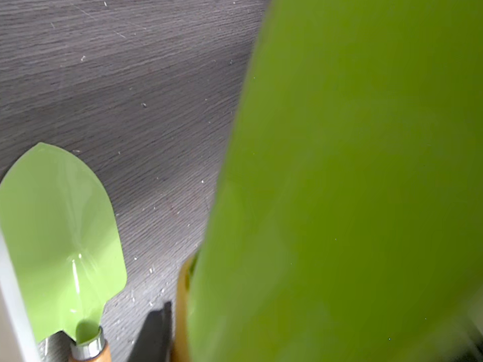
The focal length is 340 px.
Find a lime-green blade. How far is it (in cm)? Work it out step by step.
Position in the image: (55, 210)
Endpoints: (35, 146), (91, 331)
Span in pixels = √((91 - 35)² + (331 - 146)²) = 193 px
Actual span ≈ 10.1 cm
Depth = focal length × actual span / span in pixels = 340 × 10.1 / 193 = 17.8 cm
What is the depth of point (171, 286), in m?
0.253
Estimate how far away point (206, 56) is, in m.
0.302
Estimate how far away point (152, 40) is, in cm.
25.7
